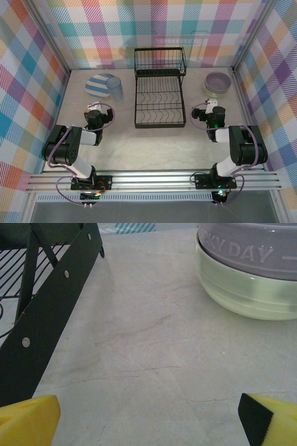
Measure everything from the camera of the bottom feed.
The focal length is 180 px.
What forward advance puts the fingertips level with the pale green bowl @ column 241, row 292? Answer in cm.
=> I'd say 9 centimetres.
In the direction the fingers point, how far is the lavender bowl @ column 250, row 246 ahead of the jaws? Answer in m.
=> It's 0.08 metres.
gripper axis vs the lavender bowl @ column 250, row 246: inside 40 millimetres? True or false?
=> false
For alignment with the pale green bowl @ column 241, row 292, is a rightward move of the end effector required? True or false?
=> true
